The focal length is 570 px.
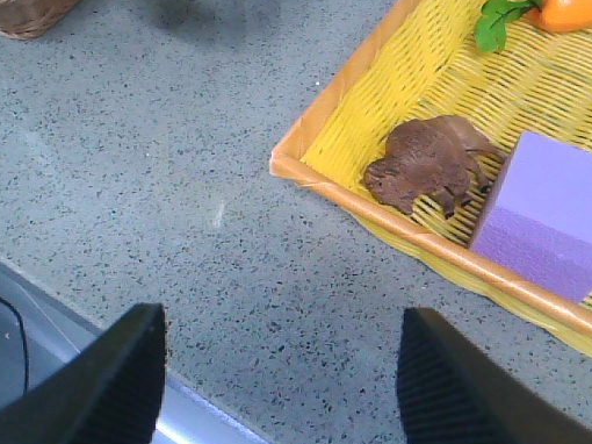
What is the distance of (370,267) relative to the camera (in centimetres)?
33.9

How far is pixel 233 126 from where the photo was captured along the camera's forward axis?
0.39 m

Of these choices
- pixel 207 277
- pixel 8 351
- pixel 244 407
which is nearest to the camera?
pixel 244 407

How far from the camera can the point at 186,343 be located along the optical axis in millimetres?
312

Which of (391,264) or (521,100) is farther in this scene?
(521,100)

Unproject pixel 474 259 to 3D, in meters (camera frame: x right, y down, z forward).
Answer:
(0.079, 0.017, 0.255)

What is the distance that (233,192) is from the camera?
1.196ft

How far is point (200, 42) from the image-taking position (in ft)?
1.41

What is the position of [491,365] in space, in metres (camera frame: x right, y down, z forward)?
(0.031, 0.022, 0.091)

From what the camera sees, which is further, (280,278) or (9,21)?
(9,21)

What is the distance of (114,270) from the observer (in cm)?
33.6

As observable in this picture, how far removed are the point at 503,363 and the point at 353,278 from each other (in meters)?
0.09

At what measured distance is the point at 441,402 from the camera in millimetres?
86

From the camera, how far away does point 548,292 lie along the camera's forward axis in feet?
0.82

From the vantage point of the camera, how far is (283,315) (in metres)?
0.32

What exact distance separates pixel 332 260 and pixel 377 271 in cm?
2.7

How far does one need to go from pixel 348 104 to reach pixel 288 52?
131 mm

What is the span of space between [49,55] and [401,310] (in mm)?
308

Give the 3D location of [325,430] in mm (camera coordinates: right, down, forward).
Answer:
(15, 105, 292)

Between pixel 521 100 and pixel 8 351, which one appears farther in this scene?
pixel 8 351

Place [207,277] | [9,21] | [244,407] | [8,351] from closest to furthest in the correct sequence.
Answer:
[244,407], [207,277], [9,21], [8,351]

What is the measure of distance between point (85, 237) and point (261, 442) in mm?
160

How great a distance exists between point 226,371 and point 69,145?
18.8cm
